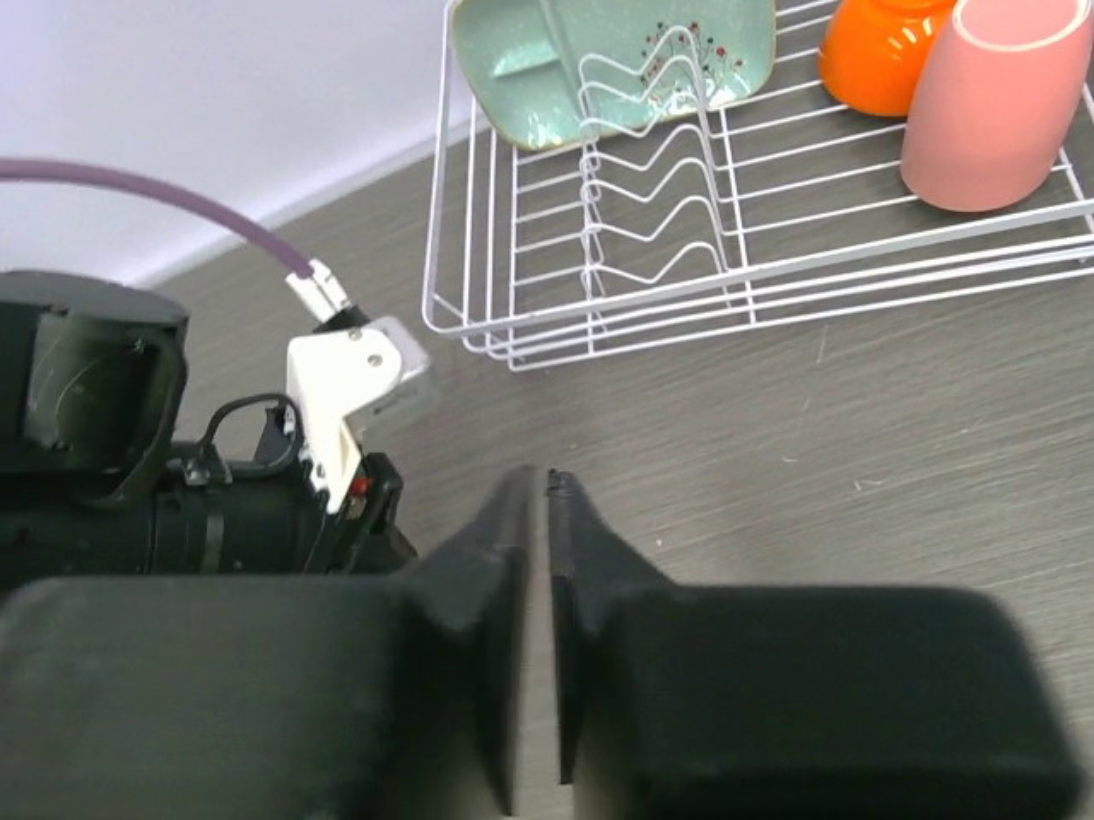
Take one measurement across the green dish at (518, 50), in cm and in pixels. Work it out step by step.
True span ≈ 22.2 cm
Edge pixels: (465, 75), (768, 75)
Span in the image = 768 − 465 = 303 px
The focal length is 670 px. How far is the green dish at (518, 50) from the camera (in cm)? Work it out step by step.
Distance from the camera = focal length × true span ÷ span in the image = 670 × 22.2 ÷ 303 = 49.1 cm
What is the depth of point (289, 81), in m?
0.579
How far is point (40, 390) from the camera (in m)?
0.210
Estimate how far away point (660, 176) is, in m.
0.512
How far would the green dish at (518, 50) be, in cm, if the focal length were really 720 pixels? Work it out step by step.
Distance from the camera = focal length × true span ÷ span in the image = 720 × 22.2 ÷ 303 = 52.8 cm
